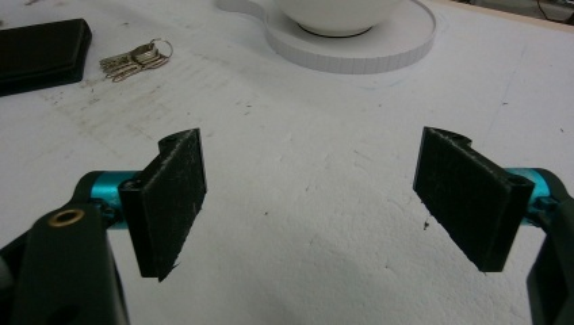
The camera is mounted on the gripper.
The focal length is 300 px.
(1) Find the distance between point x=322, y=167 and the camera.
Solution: about 0.181 meters
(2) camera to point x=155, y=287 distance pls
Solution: about 0.136 meters
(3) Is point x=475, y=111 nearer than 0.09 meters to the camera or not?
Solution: no
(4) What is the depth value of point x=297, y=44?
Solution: about 0.258 meters
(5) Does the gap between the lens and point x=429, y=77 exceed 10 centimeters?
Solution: yes
